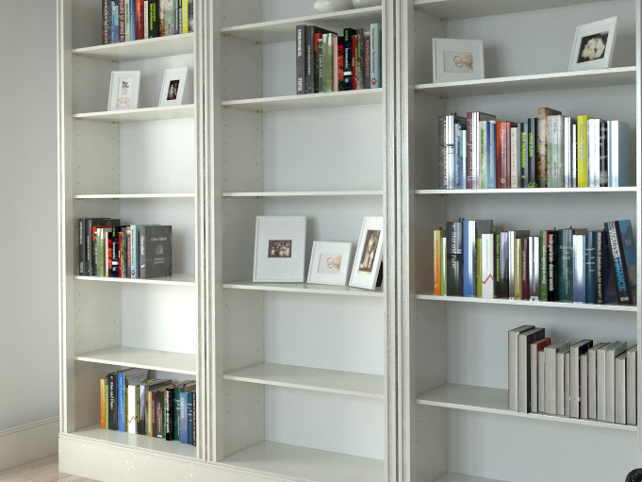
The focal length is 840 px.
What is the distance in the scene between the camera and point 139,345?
15.0ft

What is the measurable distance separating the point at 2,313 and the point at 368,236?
6.94ft

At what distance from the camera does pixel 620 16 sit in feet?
10.1

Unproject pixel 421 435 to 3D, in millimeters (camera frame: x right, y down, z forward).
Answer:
(406, 778, 3364)

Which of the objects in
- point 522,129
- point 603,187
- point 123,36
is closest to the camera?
point 603,187

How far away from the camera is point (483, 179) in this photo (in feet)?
10.2

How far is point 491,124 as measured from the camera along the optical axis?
3.07m

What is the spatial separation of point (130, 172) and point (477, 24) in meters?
2.09

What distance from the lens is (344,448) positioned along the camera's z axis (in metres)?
3.86

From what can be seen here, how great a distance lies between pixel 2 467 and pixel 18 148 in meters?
1.64

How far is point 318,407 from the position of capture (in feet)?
12.9

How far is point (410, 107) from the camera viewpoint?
3.19 metres

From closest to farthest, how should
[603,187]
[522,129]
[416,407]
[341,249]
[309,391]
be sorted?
[603,187] → [522,129] → [416,407] → [341,249] → [309,391]

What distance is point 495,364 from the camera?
3.43 meters

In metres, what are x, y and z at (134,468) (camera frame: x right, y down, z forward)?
(-0.88, 1.07, 4.06)

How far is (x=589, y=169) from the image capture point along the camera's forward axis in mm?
2887

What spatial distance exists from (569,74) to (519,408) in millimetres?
1217

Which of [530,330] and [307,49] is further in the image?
[307,49]

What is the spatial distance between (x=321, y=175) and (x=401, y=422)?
1.22 m

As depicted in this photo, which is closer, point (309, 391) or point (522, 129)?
point (522, 129)

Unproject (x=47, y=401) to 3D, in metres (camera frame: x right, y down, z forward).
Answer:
(-1.49, 0.88, 4.74)

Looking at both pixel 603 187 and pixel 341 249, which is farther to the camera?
pixel 341 249

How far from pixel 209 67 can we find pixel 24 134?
1389 mm
